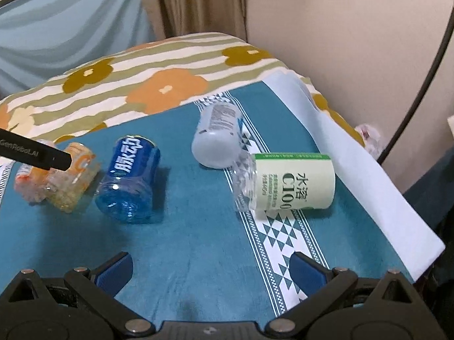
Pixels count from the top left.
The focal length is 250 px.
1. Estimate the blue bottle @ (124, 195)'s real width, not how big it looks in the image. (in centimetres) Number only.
5.3
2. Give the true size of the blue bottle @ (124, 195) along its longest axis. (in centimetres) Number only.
10.3
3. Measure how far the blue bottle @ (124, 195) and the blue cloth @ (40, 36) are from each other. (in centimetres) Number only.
155.7
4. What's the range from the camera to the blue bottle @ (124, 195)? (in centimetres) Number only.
24.2
